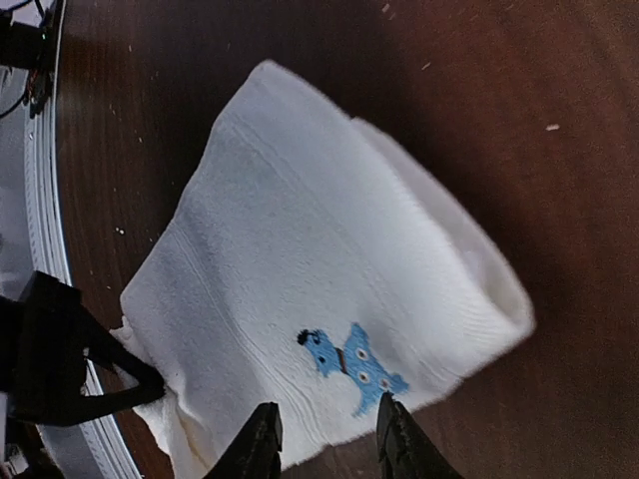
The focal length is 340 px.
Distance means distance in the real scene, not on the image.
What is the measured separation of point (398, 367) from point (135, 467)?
312 mm

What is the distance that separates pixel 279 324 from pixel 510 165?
0.122 m

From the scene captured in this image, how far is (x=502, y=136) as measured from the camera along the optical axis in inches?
4.45

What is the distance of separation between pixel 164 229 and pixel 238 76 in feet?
0.336

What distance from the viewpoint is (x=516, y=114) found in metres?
0.110

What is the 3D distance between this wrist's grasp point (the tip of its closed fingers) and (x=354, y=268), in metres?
0.062

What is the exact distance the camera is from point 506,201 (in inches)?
4.50

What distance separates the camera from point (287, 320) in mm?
153

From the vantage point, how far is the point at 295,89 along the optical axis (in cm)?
14.5

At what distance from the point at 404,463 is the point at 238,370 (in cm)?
12.5

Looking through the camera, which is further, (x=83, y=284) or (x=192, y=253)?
(x=83, y=284)

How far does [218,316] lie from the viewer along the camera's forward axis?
0.175 m

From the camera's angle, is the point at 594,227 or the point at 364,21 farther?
the point at 364,21

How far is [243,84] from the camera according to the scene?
6.46 inches

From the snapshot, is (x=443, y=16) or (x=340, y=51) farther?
(x=340, y=51)

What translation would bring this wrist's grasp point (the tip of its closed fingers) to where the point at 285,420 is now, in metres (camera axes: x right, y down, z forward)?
(-0.022, 0.041, 0.066)

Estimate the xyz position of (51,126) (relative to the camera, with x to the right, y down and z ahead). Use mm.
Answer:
(-326, -133, 297)

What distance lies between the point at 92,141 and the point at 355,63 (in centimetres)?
24.3

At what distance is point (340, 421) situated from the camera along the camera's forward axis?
0.145 meters

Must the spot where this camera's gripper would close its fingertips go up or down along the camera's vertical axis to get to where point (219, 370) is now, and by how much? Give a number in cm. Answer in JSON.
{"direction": "down", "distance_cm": 2.2}

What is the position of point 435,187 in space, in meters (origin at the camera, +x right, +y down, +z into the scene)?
(0.041, -0.018, 0.119)

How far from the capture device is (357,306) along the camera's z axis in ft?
0.448

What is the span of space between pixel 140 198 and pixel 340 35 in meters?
0.164

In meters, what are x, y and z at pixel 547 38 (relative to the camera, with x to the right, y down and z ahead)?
(0.091, -0.081, 0.100)

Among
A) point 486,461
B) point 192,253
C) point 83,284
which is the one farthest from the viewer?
point 83,284

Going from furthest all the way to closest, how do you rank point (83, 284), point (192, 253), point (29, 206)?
point (29, 206)
point (83, 284)
point (192, 253)

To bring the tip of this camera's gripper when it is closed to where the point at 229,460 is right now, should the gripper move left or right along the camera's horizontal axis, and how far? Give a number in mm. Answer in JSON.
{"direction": "left", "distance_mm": 23}
